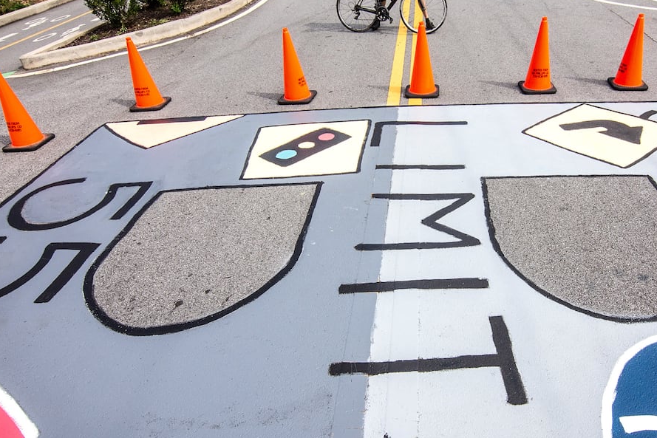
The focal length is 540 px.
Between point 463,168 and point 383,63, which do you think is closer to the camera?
point 463,168

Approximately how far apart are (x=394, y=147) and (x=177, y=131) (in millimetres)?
2593

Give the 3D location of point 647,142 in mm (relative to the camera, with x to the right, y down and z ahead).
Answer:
(3199, -764, 4991)

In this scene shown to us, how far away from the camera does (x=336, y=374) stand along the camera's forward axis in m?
3.01

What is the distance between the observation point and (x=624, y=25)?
8.89m

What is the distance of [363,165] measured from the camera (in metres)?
5.13

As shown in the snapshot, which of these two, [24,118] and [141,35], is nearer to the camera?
[24,118]

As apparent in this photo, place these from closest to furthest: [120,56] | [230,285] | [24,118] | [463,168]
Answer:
1. [230,285]
2. [463,168]
3. [24,118]
4. [120,56]

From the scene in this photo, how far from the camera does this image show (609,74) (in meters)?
6.77

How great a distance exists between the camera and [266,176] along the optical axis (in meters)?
5.21

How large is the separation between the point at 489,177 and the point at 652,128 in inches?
83.6

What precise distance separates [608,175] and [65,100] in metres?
7.04

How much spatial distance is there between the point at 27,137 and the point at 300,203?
3683 millimetres

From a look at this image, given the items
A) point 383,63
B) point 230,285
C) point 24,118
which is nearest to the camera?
point 230,285

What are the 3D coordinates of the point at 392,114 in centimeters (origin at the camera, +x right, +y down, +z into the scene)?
(75, -119, 610)

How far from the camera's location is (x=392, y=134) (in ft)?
18.5

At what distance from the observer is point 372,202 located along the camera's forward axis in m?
4.54

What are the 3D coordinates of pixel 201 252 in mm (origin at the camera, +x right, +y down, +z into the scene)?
(-928, 256, 4247)

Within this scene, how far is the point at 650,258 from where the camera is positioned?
3520 mm

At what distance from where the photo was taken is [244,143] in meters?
5.90

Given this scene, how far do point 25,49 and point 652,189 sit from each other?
450 inches

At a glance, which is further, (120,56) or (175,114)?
(120,56)

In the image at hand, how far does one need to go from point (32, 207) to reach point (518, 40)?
7031mm
